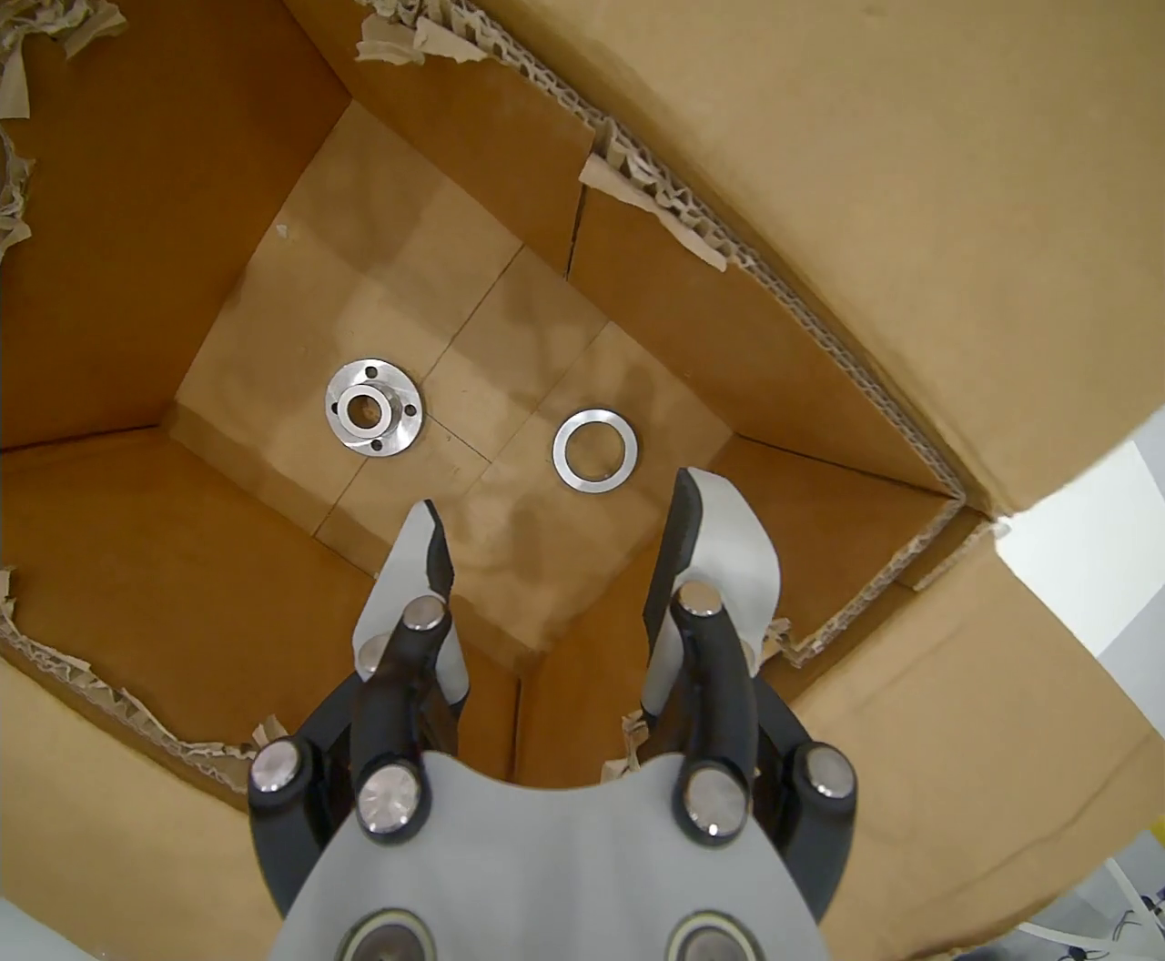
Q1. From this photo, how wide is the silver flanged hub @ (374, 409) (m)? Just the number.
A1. 0.058

